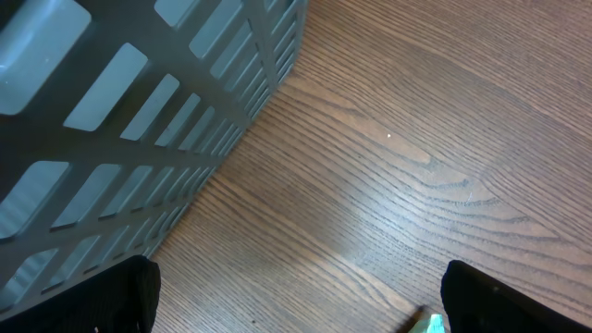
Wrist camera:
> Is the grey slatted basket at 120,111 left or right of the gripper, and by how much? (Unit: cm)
5.9 to the left
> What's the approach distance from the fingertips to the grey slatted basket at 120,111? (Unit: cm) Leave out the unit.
2.9
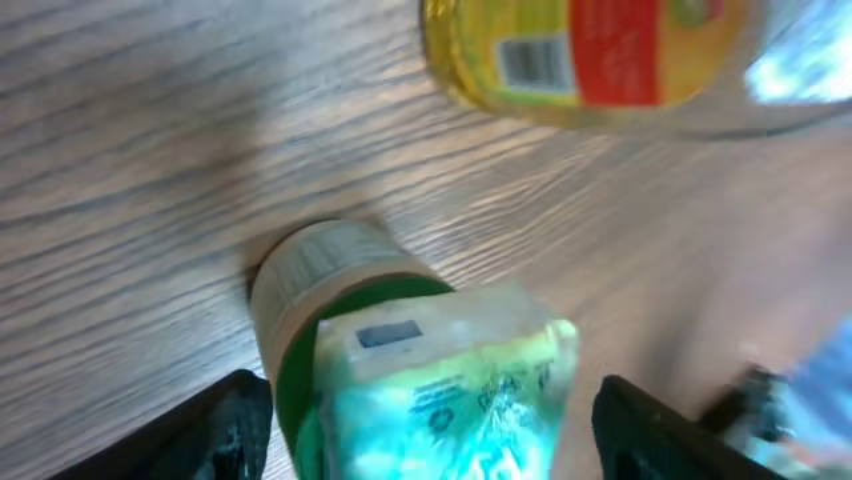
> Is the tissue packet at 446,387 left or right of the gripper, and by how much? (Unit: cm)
0.4 to the right
